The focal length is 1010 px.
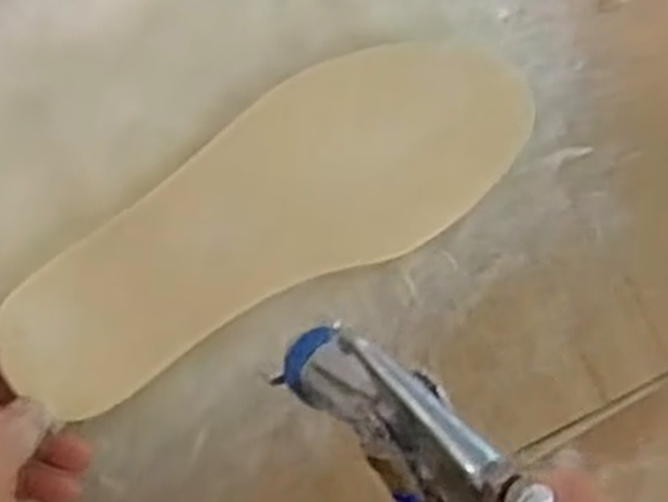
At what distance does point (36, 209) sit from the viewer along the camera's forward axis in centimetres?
43.5

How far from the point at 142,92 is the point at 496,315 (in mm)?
194

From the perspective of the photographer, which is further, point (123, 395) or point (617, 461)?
point (617, 461)

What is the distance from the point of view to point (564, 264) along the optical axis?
49.5cm

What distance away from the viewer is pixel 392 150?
47.5 centimetres

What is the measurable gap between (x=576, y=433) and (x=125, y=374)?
210 mm

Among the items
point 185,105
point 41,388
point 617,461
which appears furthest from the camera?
point 617,461

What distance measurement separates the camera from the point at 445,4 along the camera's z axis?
1.647 ft

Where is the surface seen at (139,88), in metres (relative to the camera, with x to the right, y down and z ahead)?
(-0.089, -0.074, 0.451)

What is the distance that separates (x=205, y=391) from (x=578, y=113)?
228 millimetres

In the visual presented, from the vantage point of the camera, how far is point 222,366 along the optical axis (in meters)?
0.453

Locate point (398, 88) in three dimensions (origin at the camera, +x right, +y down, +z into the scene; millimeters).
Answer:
(30, -77, 479)

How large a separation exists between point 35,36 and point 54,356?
0.146 metres

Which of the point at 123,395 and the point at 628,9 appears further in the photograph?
the point at 628,9

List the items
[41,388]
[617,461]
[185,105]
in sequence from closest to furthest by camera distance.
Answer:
[41,388]
[185,105]
[617,461]

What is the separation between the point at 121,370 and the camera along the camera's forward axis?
43.1 cm

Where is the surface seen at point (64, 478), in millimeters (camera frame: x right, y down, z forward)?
(-110, 92, 404)

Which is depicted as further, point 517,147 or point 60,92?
point 517,147

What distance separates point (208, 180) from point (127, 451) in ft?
0.410

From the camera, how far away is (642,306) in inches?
19.76

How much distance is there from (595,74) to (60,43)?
26.2 cm

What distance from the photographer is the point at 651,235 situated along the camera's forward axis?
0.509 m

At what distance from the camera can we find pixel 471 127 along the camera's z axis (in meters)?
0.482
